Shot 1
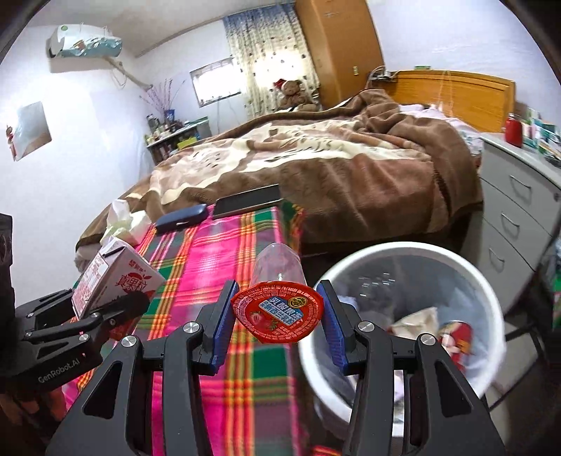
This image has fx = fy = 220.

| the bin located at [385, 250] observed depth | 10.3 inches |
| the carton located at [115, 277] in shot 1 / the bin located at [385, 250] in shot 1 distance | 11.9 inches |
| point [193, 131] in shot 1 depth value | 85.2 inches |
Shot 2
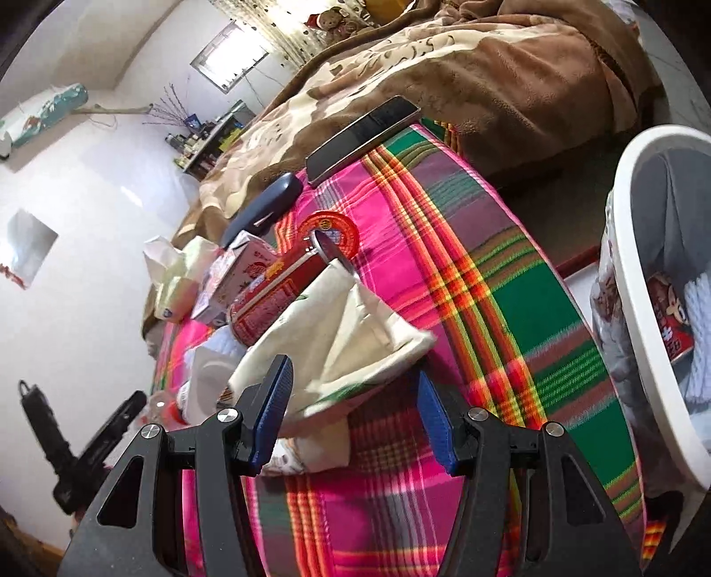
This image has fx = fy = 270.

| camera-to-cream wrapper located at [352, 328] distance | 4.8 inches |
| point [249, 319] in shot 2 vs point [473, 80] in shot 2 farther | point [473, 80] in shot 2 |
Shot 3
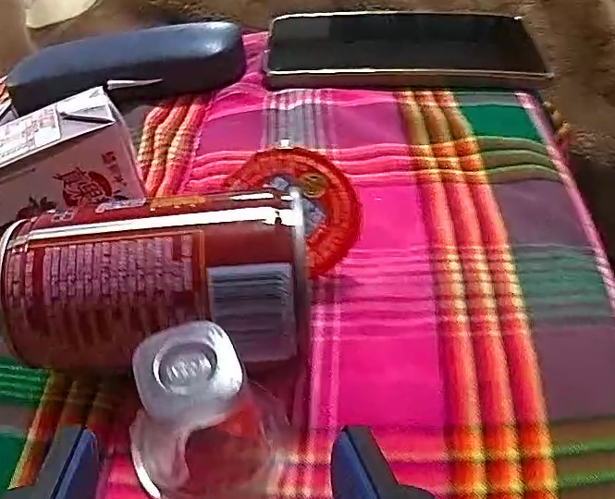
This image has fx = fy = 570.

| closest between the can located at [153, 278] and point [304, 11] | the can located at [153, 278] |
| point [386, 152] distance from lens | 9.6 inches |
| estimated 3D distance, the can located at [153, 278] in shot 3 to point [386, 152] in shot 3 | 5.4 inches |
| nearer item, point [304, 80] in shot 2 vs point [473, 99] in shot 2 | point [473, 99] in shot 2 |
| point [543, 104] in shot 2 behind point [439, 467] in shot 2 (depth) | 7.9 inches |
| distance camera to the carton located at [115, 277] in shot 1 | 5.4 inches |
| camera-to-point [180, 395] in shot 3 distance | 4.6 inches |
